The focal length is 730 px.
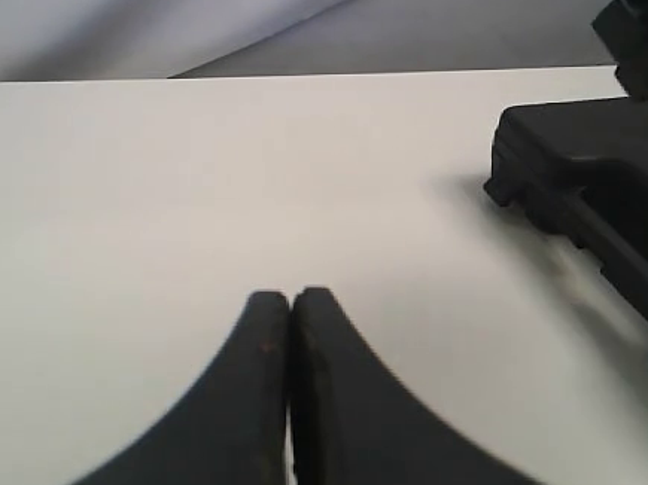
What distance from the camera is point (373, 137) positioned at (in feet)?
1.919

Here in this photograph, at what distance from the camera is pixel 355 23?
3.079ft

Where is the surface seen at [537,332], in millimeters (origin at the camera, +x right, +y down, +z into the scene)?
(114, 48, 409)

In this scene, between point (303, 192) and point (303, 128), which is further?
point (303, 128)

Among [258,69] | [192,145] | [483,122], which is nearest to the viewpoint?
[192,145]

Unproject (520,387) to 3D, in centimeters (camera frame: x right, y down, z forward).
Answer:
(9.6, 7.1, 37.7)

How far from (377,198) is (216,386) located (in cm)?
43.1

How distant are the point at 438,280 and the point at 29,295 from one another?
23.8 centimetres

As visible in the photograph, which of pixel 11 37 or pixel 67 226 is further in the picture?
pixel 11 37

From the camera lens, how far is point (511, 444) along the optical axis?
1.146 feet

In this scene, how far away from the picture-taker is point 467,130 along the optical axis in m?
0.598

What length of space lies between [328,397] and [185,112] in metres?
0.558

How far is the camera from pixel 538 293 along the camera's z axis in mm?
435

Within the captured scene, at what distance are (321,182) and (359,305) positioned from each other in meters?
0.134

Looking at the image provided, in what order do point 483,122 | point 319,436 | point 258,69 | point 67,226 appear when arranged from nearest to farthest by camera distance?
1. point 319,436
2. point 67,226
3. point 483,122
4. point 258,69

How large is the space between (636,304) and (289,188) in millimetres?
234

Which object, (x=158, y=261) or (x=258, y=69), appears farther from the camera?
(x=258, y=69)

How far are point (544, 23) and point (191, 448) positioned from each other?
101.3 cm

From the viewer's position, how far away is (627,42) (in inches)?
12.95

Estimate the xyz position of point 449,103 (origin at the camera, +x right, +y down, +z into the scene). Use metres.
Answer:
(0.109, -0.122, 0.640)

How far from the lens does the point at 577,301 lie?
430 mm

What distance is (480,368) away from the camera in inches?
15.19

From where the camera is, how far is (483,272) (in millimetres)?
448
